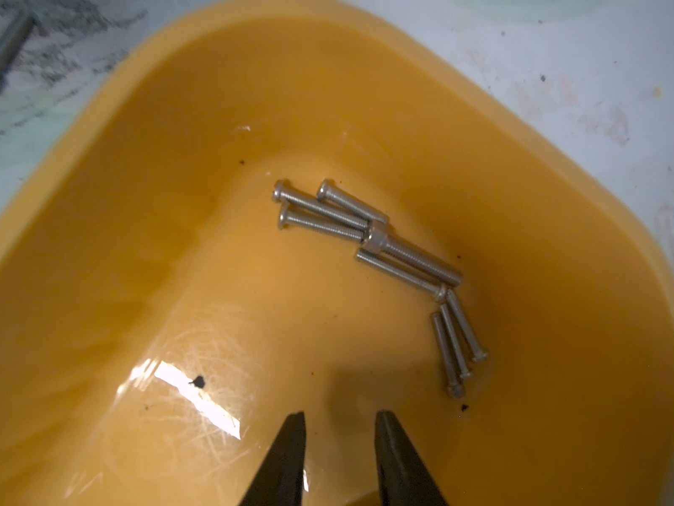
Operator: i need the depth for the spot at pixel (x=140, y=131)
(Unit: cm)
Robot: Close to 7.1 centimeters.
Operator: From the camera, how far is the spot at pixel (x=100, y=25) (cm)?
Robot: It's about 12.6 centimeters away.
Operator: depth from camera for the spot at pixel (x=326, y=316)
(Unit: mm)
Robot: It's about 125 millimeters away.
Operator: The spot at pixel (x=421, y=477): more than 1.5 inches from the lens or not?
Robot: yes
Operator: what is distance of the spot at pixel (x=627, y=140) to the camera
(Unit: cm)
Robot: 16.3 centimeters.
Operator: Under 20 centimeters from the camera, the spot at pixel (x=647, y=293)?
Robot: yes
